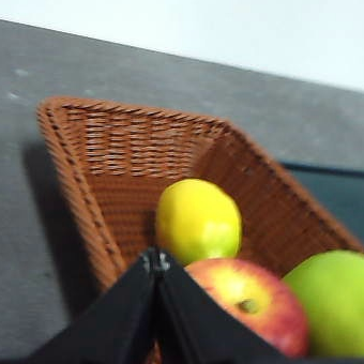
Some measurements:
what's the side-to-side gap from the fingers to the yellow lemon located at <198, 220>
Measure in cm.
2.6 cm to the right or so.
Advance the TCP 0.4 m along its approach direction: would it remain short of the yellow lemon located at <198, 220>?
no
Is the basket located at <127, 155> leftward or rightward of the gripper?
From what I can see, left.
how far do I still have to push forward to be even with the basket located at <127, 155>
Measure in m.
I'd say 0.282 m.
